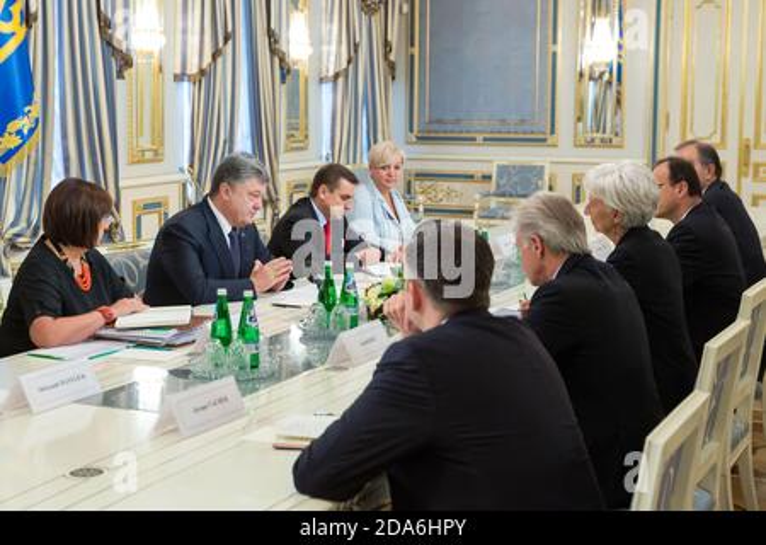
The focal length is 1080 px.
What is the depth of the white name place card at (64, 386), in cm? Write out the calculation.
Edges: (24, 395), (95, 373)
Real size ≈ 18.2 cm
Apparent size = √((95 - 24)² + (395 - 373)²) = 74 px
Distance = focal length × real size / apparent size = 1080 × 18.2 / 74 = 265.6 cm
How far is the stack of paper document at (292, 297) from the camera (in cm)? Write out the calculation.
Edges: (266, 301), (317, 288)
Real size ≈ 19.7 cm
Apparent size = √((317 - 266)² + (301 - 288)²) = 53 px
Distance = focal length × real size / apparent size = 1080 × 19.7 / 53 = 401.4 cm
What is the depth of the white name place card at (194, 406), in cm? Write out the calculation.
Edges: (154, 430), (243, 399)
Real size ≈ 21.3 cm
Apparent size = √((243 - 154)² + (430 - 399)²) = 94 px
Distance = focal length × real size / apparent size = 1080 × 21.3 / 94 = 244.7 cm
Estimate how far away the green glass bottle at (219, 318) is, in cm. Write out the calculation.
Edges: (223, 288), (223, 347)
Real size ≈ 16.1 cm
Apparent size = 347 - 288 = 59 px
Distance = focal length × real size / apparent size = 1080 × 16.1 / 59 = 294.7 cm
